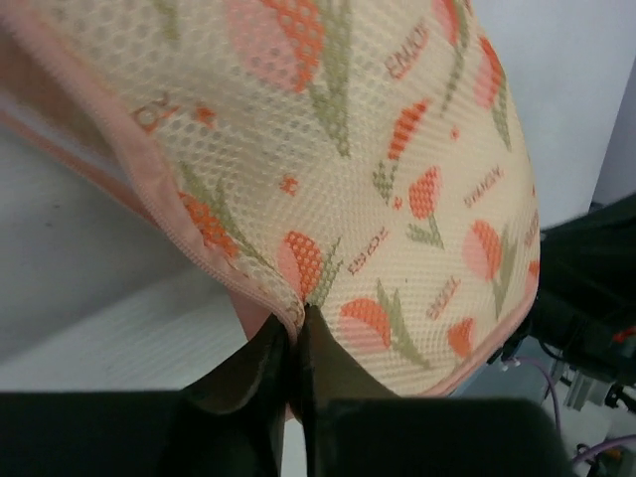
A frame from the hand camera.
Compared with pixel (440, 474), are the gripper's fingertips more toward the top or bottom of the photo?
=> top
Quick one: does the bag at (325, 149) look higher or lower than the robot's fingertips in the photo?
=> higher
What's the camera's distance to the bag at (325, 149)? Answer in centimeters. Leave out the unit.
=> 13.9
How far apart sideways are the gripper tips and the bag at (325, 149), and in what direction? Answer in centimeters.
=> right by 0.9
